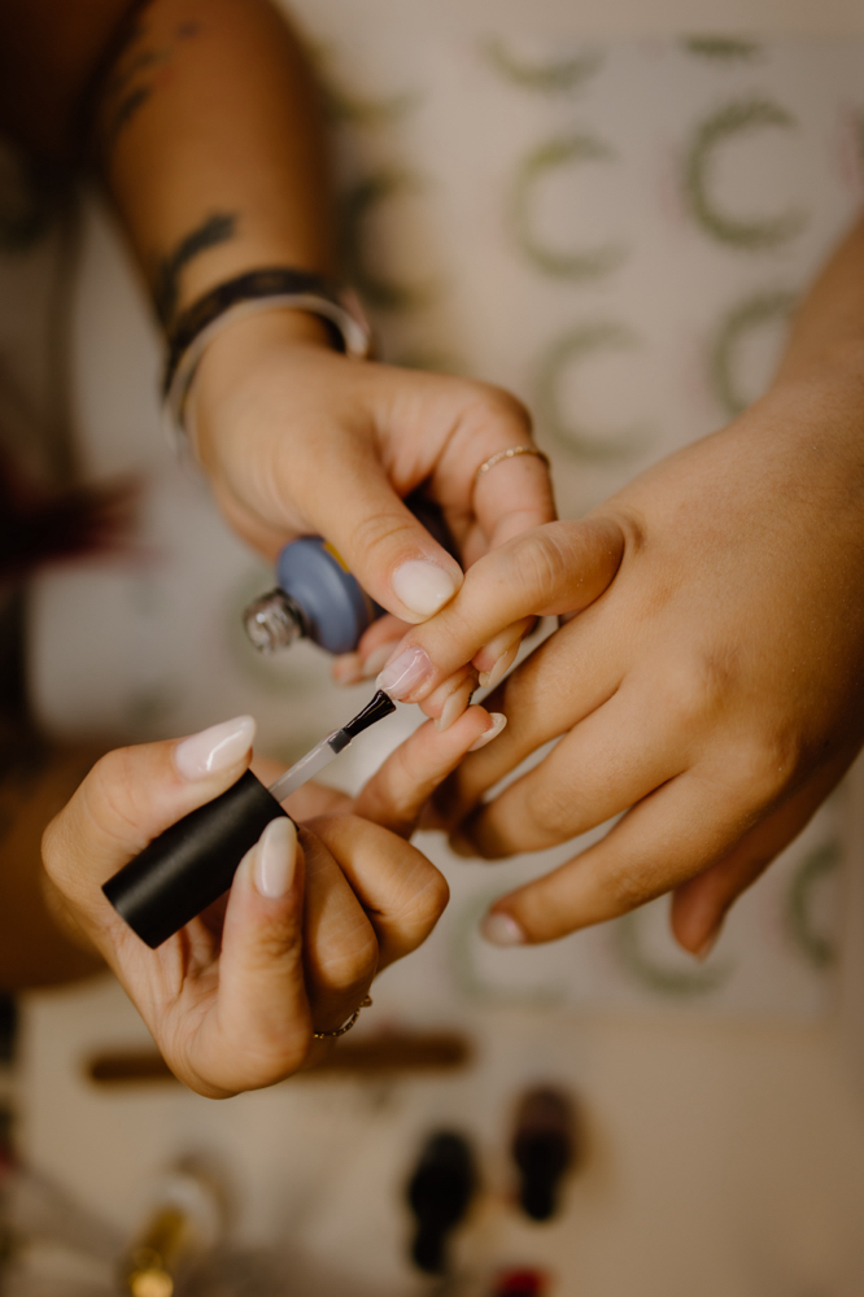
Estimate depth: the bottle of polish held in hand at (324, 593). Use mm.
~226 millimeters.
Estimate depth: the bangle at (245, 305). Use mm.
~268 millimeters.
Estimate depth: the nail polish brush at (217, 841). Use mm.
~182 millimeters.
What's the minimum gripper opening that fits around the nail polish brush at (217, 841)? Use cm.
~1.4 centimeters.
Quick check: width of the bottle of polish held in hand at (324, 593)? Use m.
~0.031 meters.
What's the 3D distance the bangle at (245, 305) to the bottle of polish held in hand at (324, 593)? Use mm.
~101 millimeters.
